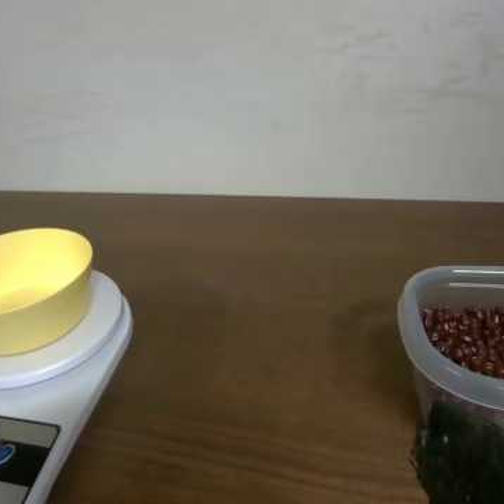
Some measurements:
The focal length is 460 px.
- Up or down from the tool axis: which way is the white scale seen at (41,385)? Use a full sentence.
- In the end effector's frame, pointing straight at the white scale seen at (41,385) requires the gripper to move down.
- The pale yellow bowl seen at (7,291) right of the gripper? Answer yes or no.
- No
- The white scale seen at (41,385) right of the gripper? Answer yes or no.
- No
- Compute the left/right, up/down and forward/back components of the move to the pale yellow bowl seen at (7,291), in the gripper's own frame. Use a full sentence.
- In the end effector's own frame, reaching the pale yellow bowl seen at (7,291) takes a move of 17.2 centimetres left, 11.8 centimetres down and 25.9 centimetres forward.
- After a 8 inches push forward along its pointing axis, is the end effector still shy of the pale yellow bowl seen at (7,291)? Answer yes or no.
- Yes
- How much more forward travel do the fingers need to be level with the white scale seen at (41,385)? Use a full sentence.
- The gripper's remaining advance to be level with the white scale seen at (41,385) is 17.3 centimetres.
